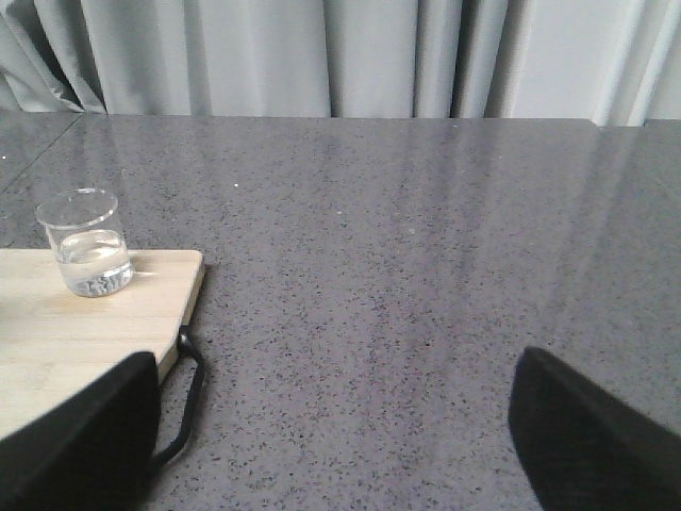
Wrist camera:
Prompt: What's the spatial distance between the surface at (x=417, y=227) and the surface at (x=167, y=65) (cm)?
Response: The segment joining the surface at (x=417, y=227) and the surface at (x=167, y=65) has a length of 41.2 centimeters.

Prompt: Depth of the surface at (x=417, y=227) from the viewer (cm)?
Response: Looking through the camera, the surface at (x=417, y=227) is about 47.5 centimeters away.

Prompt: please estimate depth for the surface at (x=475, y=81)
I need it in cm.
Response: The surface at (x=475, y=81) lies at roughly 67.6 centimeters from the camera.

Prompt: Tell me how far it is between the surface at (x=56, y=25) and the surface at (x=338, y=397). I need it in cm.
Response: Straight-line distance, the surface at (x=56, y=25) to the surface at (x=338, y=397): 56.1 centimeters.

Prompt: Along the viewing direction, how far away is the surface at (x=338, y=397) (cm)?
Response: The surface at (x=338, y=397) sits 31.4 centimeters from the camera.

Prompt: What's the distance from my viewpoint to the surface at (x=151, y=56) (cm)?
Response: In camera coordinates, the surface at (x=151, y=56) has a depth of 66.3 centimeters.

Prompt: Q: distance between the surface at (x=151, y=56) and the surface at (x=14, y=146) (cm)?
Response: From the surface at (x=151, y=56) to the surface at (x=14, y=146) it is 19.3 centimeters.

